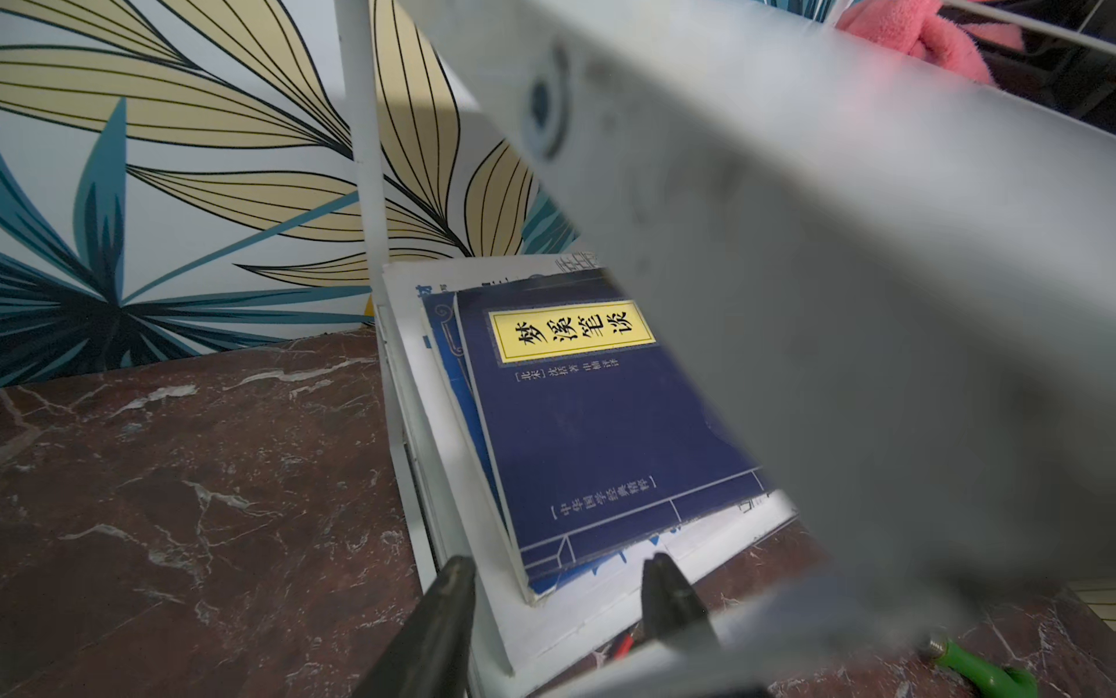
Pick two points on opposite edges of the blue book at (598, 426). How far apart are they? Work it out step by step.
Actual size ~ 14.0 cm
Edges: (536, 278), (645, 538)
Size in pixels = sqrt((645 - 536)**2 + (538 - 278)**2) = 282 px
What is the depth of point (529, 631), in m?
0.138
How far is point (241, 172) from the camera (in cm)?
31.7
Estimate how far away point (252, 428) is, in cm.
34.8
